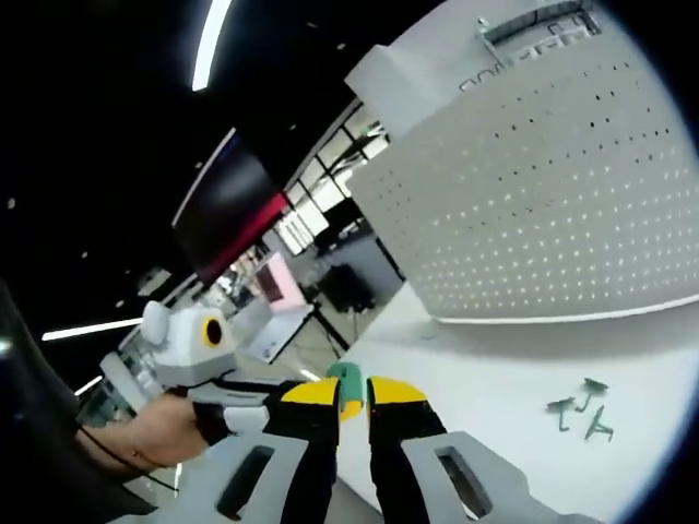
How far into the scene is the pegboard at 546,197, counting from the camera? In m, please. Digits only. 0.199
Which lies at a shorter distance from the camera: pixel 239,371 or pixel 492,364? pixel 239,371
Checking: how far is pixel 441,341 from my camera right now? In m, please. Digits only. 0.444
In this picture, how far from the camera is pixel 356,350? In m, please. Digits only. 0.612
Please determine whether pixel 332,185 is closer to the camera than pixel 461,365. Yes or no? No
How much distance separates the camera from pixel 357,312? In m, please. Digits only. 2.819
